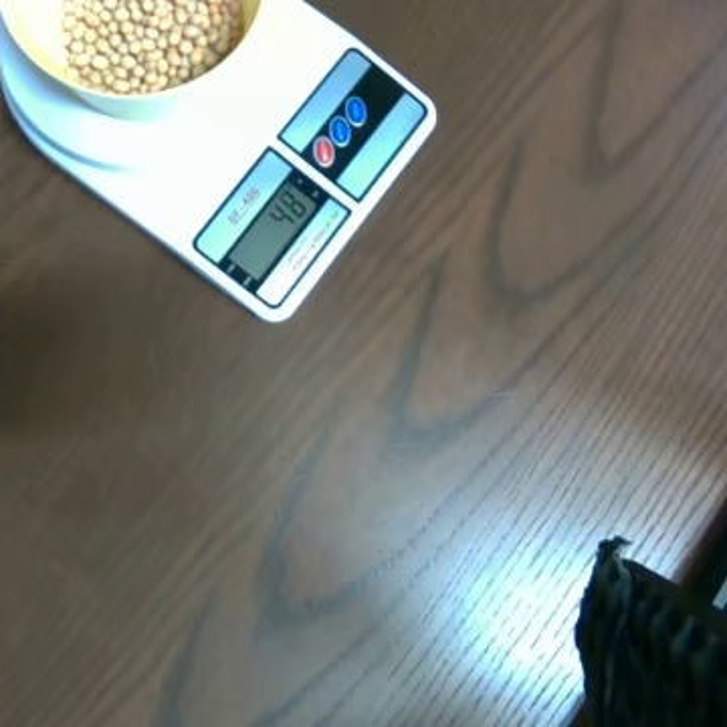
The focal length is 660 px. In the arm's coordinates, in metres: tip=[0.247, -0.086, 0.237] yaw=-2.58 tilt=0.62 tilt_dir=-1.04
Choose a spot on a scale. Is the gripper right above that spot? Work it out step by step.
Scale: pixel (249, 174)
Where the gripper would land: (267, 509)
Error right in the image ≈ -0.012 m
Error up in the image ≈ 0.172 m
Image right, in the arm's axes = (cos(yaw), sin(yaw)) = (cos(-2.58), sin(-2.58)) = (-0.846, -0.533)
Image up, in the arm's axes = (-sin(yaw), cos(yaw)) = (0.533, -0.846)
Move = error right × image right + error up × image up = -0.012 × (-0.846, -0.533) + 0.172 × (0.533, -0.846) = (0.102, -0.139) m
New position = tip + move = (0.247, -0.086) + (0.102, -0.139) = (0.349, -0.225) m
Length of the move = √(0.102² + (-0.139)²) = 0.172 m
Lined up (within 0.02 m)? 0.172 ≥ 0.02, so no
